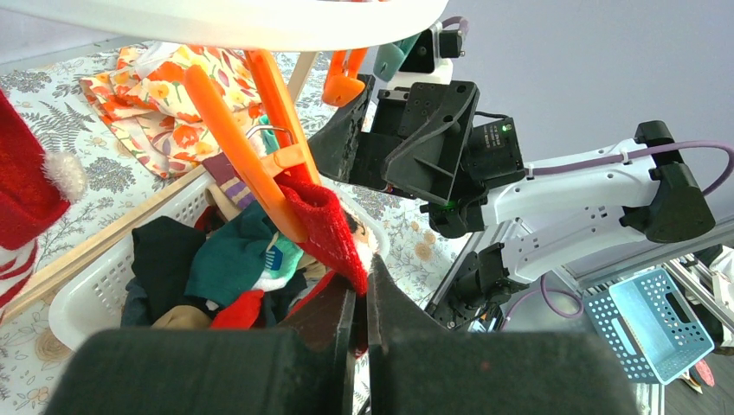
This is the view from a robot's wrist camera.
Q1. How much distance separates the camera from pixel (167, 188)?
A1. 0.515 m

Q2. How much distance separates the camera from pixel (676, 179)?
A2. 0.365 m

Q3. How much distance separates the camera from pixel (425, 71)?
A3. 0.339 m

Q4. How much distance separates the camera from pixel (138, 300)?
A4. 0.373 m

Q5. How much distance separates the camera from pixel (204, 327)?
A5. 0.391 m

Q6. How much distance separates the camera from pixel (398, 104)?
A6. 0.341 m

